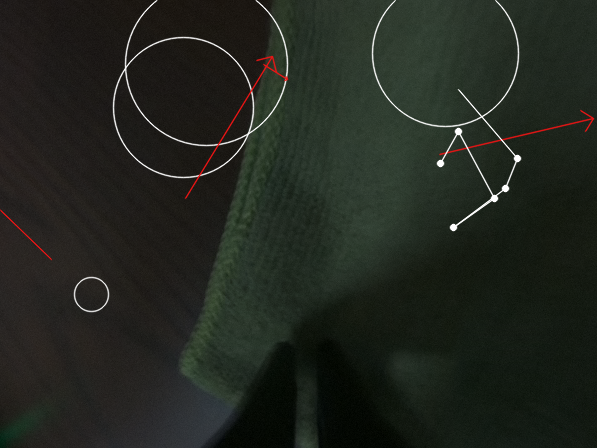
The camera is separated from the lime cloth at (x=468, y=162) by 9 cm.
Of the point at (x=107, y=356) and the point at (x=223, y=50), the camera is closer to the point at (x=223, y=50).
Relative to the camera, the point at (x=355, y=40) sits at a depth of 9 cm.
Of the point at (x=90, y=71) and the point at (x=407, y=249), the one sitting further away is the point at (x=90, y=71).
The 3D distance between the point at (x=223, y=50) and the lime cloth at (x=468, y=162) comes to 7 cm.
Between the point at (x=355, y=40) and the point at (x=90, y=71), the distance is 9 cm.
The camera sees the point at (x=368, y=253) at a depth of 10 cm.
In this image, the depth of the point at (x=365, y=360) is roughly 10 cm.
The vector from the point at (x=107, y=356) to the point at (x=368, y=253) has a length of 12 cm.
